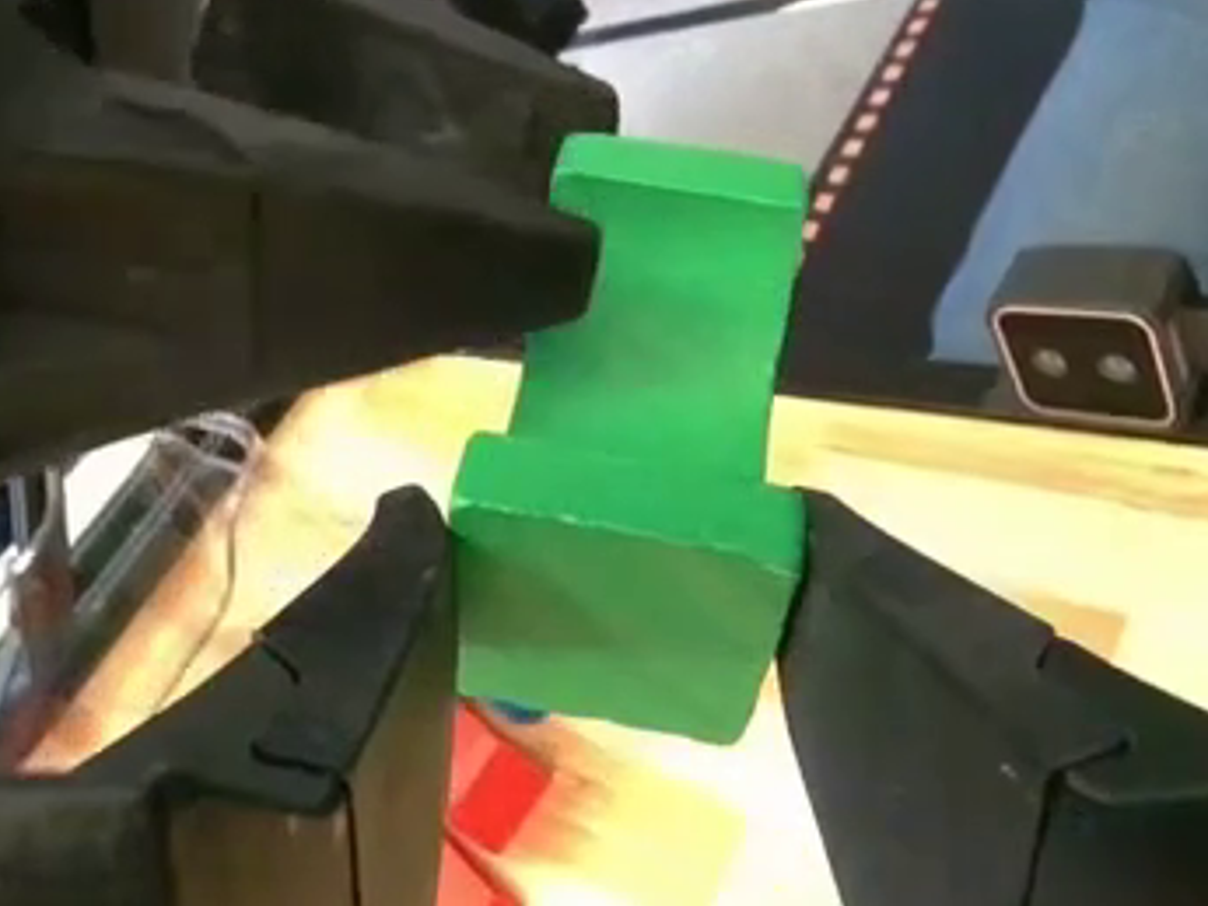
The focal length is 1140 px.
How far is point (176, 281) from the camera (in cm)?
11.2
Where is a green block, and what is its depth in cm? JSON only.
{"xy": [628, 536], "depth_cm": 9.4}
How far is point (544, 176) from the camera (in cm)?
14.5
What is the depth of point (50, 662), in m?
0.555
